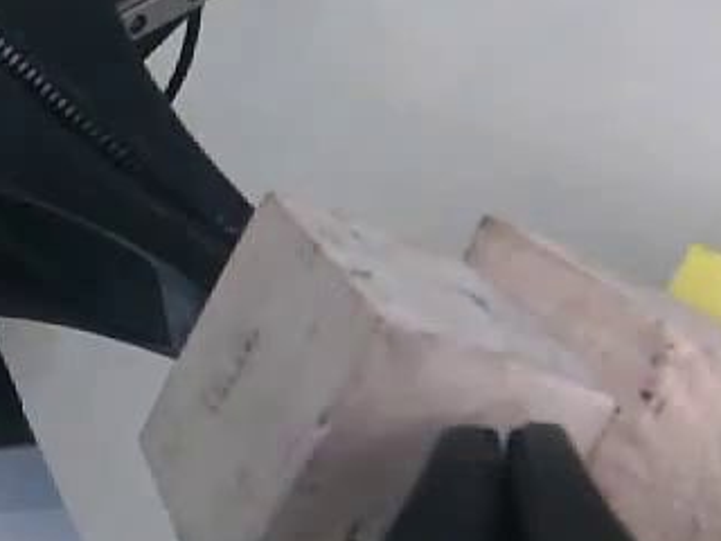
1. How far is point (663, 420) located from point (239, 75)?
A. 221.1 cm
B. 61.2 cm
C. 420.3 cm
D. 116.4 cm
B.
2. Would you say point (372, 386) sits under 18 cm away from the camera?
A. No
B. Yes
B.
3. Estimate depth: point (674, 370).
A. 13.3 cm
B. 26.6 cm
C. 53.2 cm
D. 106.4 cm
A.
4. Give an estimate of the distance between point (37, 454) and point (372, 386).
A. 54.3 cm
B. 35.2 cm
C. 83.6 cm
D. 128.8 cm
D.
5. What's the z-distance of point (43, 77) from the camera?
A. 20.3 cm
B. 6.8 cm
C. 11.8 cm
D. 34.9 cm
A.
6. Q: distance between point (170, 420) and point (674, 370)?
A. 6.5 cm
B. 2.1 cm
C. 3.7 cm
A.
